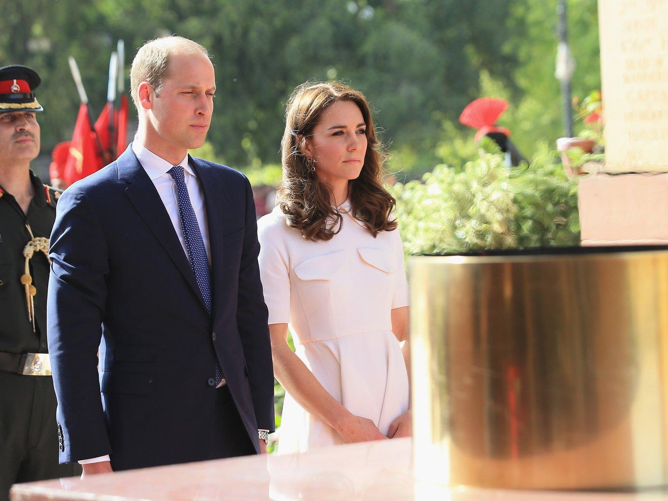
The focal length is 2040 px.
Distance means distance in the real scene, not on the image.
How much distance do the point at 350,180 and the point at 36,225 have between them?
1.18 meters

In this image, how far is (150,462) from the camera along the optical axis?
17.8 ft

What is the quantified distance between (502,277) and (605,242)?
218 inches

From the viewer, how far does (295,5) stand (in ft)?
212

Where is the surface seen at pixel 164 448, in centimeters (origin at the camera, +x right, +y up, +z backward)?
(-45, -53, -546)

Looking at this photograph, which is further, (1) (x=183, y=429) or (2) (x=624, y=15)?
(2) (x=624, y=15)

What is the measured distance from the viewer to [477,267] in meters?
2.01

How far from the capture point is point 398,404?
22.6 feet

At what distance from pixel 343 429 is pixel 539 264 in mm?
4553

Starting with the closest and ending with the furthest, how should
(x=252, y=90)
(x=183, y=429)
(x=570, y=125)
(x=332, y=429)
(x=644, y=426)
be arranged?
(x=644, y=426) < (x=183, y=429) < (x=332, y=429) < (x=570, y=125) < (x=252, y=90)

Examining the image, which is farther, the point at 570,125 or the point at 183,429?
the point at 570,125

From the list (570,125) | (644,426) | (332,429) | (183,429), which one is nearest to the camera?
(644,426)

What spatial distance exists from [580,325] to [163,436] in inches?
143

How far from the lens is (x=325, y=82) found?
7488 millimetres

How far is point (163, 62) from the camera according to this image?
5801mm

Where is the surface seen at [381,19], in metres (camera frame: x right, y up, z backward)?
(1.56, 7.64, -67.25)

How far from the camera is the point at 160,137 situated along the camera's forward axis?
582cm

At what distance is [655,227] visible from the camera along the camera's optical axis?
7.16 meters

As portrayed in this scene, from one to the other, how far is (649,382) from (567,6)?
54.6m

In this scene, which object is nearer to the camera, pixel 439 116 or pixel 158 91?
pixel 158 91

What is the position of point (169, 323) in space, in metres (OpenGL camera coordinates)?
(-0.44, -0.20, -5.47)

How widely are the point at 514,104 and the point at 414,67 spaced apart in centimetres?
644

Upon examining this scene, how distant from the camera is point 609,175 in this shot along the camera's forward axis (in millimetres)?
7382
